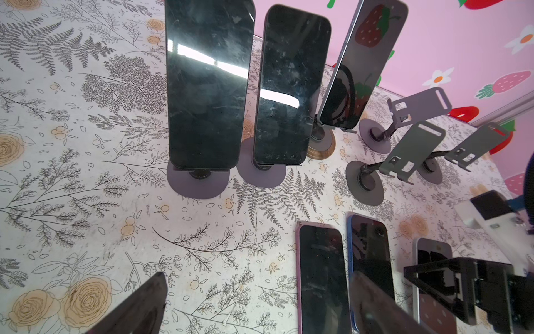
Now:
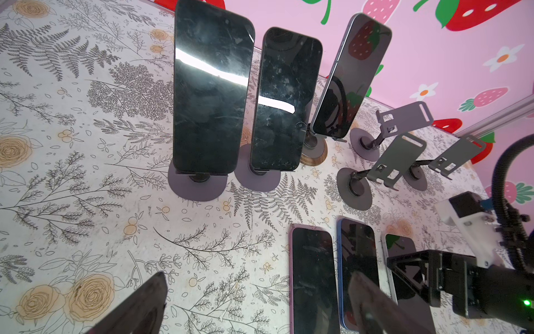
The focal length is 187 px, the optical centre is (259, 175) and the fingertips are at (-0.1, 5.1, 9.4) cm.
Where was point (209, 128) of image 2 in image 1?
[208, 119]
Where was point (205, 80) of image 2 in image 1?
[202, 65]
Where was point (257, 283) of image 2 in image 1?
[262, 285]
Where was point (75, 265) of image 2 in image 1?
[70, 268]
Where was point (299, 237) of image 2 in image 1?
[307, 236]
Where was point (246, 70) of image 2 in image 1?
[246, 53]
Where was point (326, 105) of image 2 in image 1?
[334, 95]
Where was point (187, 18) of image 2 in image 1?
out of view
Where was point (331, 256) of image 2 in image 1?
[342, 255]
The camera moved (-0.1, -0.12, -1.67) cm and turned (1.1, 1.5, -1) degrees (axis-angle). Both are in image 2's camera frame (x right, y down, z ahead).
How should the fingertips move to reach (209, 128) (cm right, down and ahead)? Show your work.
Same point in image 1: (208, 119)
Lens distortion: small
Without the rotation = (208, 119) rotated by (-1.1, -1.5, 1) degrees = (204, 122)
Shift in y = 122 - 128 = -6 px, too small to triangulate
Depth by eye ~ 19.8 cm
Right of the camera ~ -5.3 cm
Down from the camera ~ -4.6 cm
From the fingertips = (right, down, depth) - fingertips = (-5.3, -4.6, 19.8) - (-0.1, 5.1, 9.4) = (-5.2, -9.7, 10.4) cm
Is that point where the fingertips would close? no
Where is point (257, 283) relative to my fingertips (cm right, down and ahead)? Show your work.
Same point in image 1: (262, 285)
Lens distortion: small
Without the rotation = (262, 285) rotated by (-1.1, -1.5, 1) degrees = (255, 290)
Shift in y = 290 - 283 = 7 px, too small to triangulate
Depth by eye ~ 24.5 cm
Right of the camera ~ -0.3 cm
Down from the camera ~ 13.2 cm
From the fingertips = (right, down, depth) - fingertips = (-0.3, 13.2, 24.5) - (-0.1, 5.1, 9.4) = (-0.2, 8.1, 15.1) cm
Is that point where the fingertips would close? no
